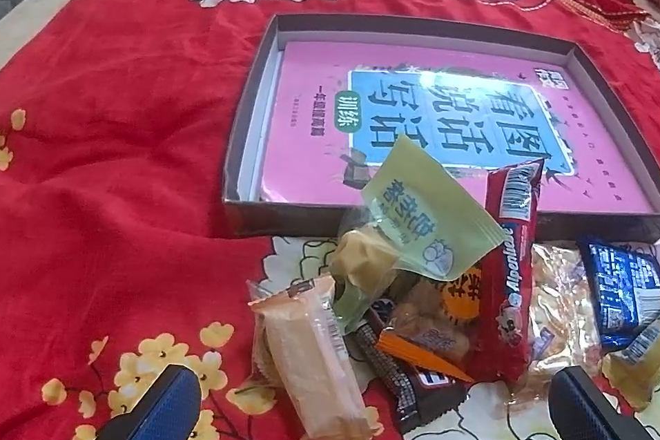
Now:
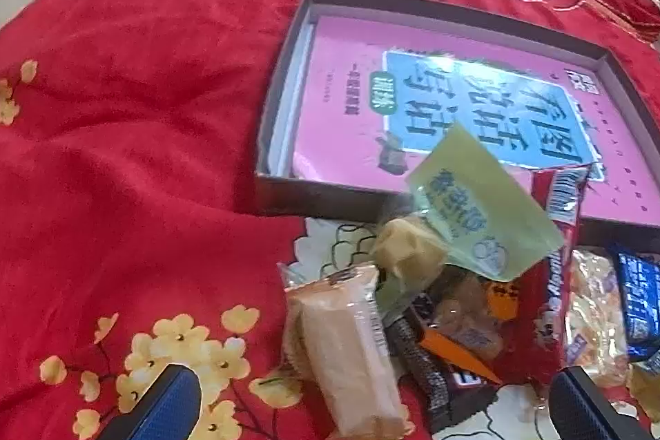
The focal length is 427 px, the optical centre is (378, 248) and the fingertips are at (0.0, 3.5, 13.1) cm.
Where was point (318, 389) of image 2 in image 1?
[286, 394]
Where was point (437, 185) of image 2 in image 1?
[389, 195]
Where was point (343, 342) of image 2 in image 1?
[304, 349]
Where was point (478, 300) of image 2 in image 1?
[433, 302]
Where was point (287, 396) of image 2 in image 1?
[261, 404]
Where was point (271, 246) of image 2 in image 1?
[243, 265]
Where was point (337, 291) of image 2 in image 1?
[296, 302]
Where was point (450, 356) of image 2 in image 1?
[413, 358]
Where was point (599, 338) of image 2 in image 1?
[568, 331]
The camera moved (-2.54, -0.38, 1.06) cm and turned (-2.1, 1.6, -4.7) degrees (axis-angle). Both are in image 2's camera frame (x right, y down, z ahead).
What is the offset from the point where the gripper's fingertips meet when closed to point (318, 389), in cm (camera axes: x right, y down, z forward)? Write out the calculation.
Same point in image 1: (286, 394)
Lens distortion: small
Without the rotation = (286, 394) rotated by (2.1, -1.6, 4.7) degrees = (264, 369)
Parallax in x = 264 - 318 = -54 px
Pixels from centre = 264 - 378 = -114 px
Depth = (focal length × move right - pixels from centre × move ahead) / parallax = (427 × (-2.54) - (-114) × 1.06) / (-54) = (-1084.58 - (-120.84)) / (-54) = -963.74 / (-54) = 17.8 cm
Right of the camera ≈ -2.6 cm
Down from the camera ≈ 6.2 cm
From the fingertips = (right, down, depth) - fingertips = (-2.6, 6.2, 17.8) - (0.0, 3.5, 13.1) = (-2.6, 2.7, 4.7) cm
Between the fingers? no
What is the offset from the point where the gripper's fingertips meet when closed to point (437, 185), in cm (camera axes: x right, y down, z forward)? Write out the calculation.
Same point in image 1: (389, 195)
Lens distortion: small
Without the rotation = (389, 195) rotated by (2.1, -1.6, 4.7) degrees = (382, 180)
Parallax in x = 382 - 437 = -55 px
Pixels from centre = 382 - 378 = 4 px
Depth = (focal length × move right - pixels from centre × move ahead) / parallax = (427 × (-2.54) - 4 × 1.06) / (-55) = (-1084.58 - 4.24) / (-55) = -1088.82 / (-55) = 19.8 cm
Right of the camera = (x - centre x) × depth / focal length = (437 - 378) × 19.8 / 427 = 2.7 cm
Down from the camera = (y - centre y) × depth / focal length = (185 - 248) × 19.8 / 427 = -2.9 cm
From the fingertips = (right, down, depth) - fingertips = (2.7, -2.9, 19.8) - (0.0, 3.5, 13.1) = (2.7, -6.4, 6.7) cm
Between the fingers? no
